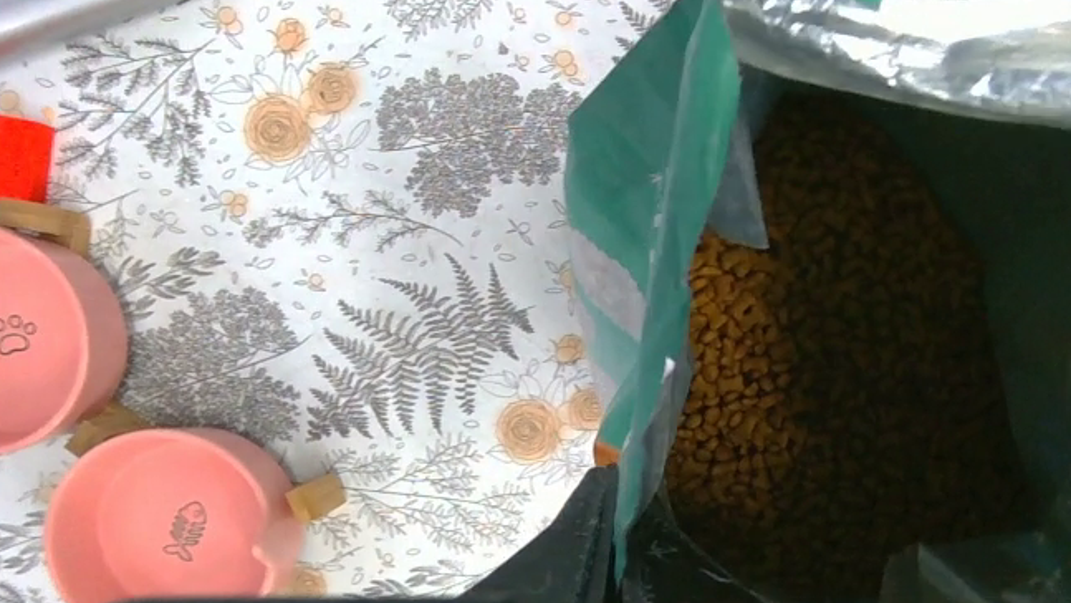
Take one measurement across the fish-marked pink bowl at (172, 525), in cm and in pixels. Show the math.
Real size ~ 13.0 cm
Edges: (46, 533), (287, 501)
Size in pixels = sqrt((287 - 46)**2 + (533 - 501)**2) = 243 px
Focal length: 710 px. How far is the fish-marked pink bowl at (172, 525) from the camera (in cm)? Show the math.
Distance from the camera = focal length * real size / size in pixels = 710 * 13.0 / 243 = 38.0 cm
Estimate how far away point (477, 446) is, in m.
0.45
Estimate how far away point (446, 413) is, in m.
0.45
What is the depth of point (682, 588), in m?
0.09
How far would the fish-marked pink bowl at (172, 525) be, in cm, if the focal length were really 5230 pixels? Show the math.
Distance from the camera = focal length * real size / size in pixels = 5230 * 13.0 / 243 = 279.8 cm
